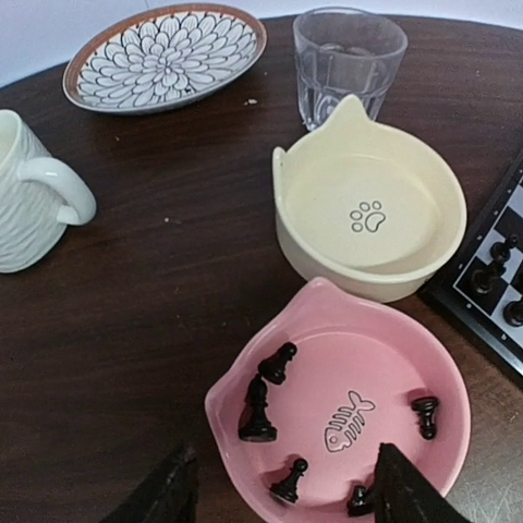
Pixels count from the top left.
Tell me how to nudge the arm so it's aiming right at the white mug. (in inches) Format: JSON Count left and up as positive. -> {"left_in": 7.1, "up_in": 2.1}
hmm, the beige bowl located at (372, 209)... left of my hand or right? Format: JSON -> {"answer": "right"}
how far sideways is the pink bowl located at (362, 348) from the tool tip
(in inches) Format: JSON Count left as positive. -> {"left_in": -1.7}
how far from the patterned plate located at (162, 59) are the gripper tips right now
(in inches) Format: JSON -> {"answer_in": 15.4}
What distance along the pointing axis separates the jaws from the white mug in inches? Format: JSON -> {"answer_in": 4.9}
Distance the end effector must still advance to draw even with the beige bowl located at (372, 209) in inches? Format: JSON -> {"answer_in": 7.2}
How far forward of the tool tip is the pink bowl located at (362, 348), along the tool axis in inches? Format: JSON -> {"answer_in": 4.3}
